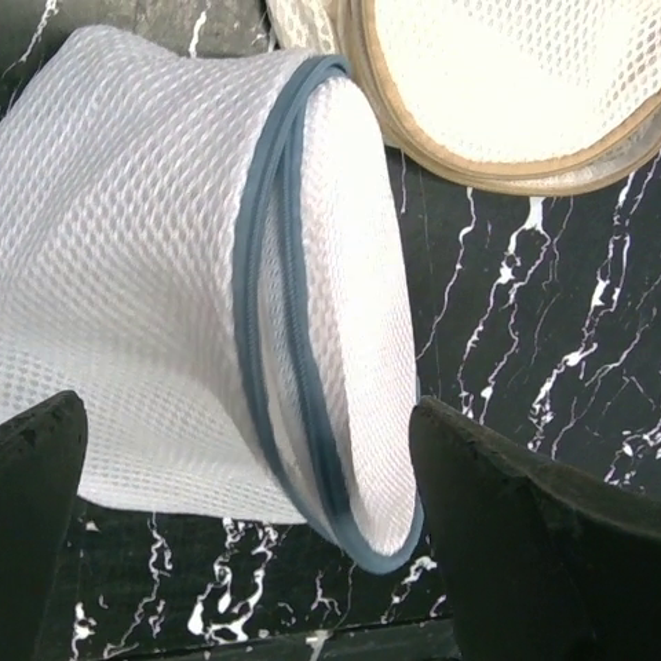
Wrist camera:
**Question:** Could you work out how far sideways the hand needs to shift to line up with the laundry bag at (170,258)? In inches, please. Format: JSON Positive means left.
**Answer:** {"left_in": 0.7}

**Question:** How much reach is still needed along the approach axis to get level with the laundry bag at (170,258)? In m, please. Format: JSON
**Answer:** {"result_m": 0.021}

